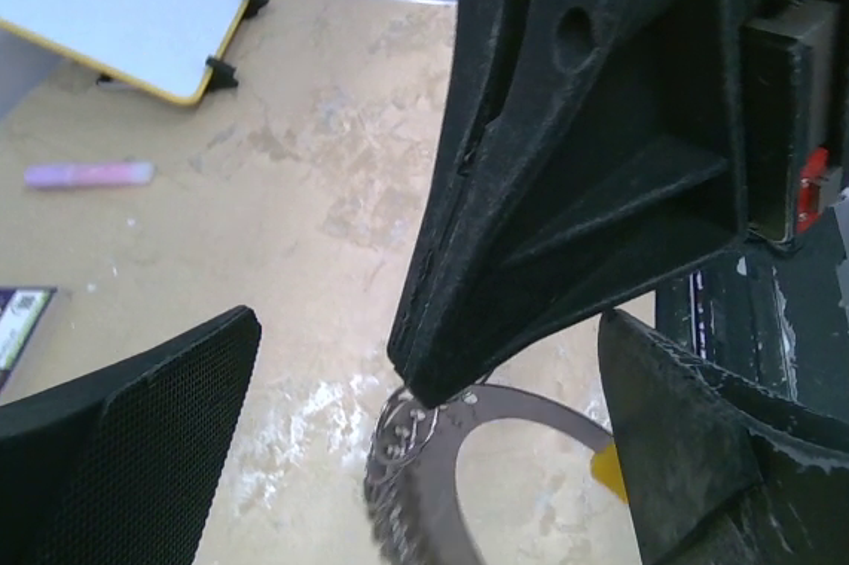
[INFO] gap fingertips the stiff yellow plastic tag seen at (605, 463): 299 mm
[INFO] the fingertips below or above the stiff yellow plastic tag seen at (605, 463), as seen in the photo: above
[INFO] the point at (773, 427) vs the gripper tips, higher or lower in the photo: lower
